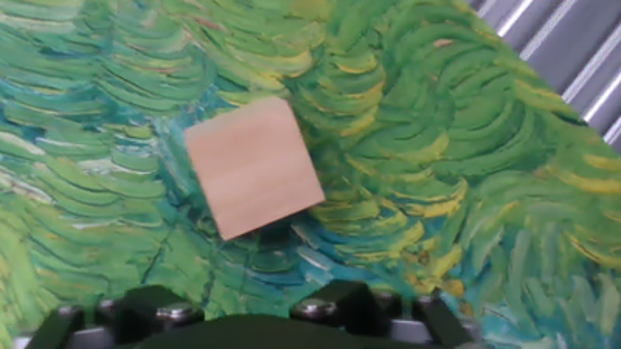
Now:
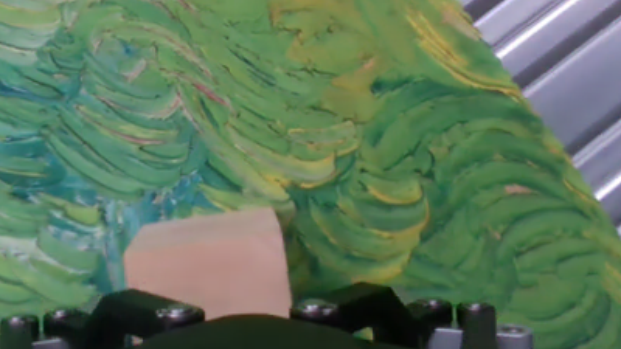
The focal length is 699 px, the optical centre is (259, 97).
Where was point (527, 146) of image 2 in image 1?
[443, 10]
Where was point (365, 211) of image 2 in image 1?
[340, 83]
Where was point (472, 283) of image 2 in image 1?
[424, 115]
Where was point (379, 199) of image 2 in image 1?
[348, 72]
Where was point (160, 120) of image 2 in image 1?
[177, 51]
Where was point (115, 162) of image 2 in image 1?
[151, 89]
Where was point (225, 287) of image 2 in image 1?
[258, 150]
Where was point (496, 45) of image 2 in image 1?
out of view
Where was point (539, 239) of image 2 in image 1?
[465, 73]
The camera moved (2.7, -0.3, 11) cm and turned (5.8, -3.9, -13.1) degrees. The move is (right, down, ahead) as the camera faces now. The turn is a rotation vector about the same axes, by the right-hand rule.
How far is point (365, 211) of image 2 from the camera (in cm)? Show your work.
Same point in image 1: (340, 83)
Lens distortion: small
With the camera's turn undone = (340, 83) rotated by (-5.8, 3.9, 13.1) degrees = (382, 178)
Parallax in y = 178 - 211 = -33 px
Pixels from centre = 178 - 97 = 81 px
Depth = (focal length * move down - pixels from centre * move ahead) / parallax = (699 * (-0.3) - 81 * 11) / (-33) = (-209.7 - 891) / (-33) = -1100.7 / (-33) = 33.4 cm
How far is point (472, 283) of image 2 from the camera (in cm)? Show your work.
Same point in image 1: (424, 115)
Lens distortion: small
With the camera's turn undone = (424, 115) rotated by (-5.8, 3.9, 13.1) degrees = (460, 230)
Parallax in y = 230 - 283 = -53 px
Pixels from centre = 230 - 97 = 133 px
Depth = (focal length * move down - pixels from centre * move ahead) / parallax = (699 * (-0.3) - 133 * 11) / (-53) = (-209.7 - 1463) / (-53) = -1672.7 / (-53) = 31.6 cm
